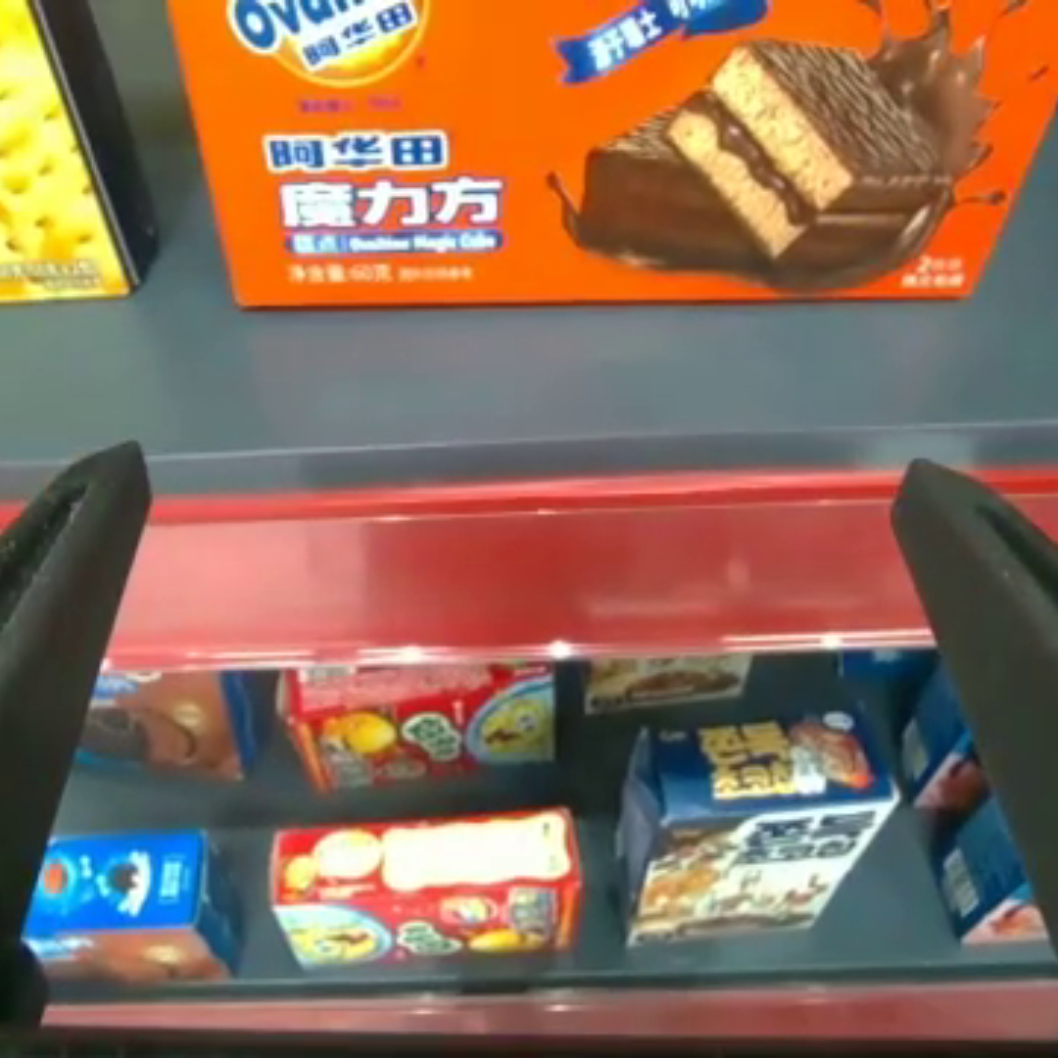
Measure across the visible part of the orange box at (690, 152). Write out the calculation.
Actual span ≈ 17.6 cm
Edges: (204, 152), (1033, 152)
Span in pixels = 1033 − 204 = 829 px
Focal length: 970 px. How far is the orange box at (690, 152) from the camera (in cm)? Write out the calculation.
Distance from the camera = focal length × actual span / span in pixels = 970 × 17.6 / 829 = 20.6 cm
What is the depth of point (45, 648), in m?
0.095
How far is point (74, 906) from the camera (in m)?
0.440
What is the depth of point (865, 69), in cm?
19.4
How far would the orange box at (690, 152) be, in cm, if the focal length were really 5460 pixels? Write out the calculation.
Distance from the camera = focal length × actual span / span in pixels = 5460 × 17.6 / 829 = 115.9 cm
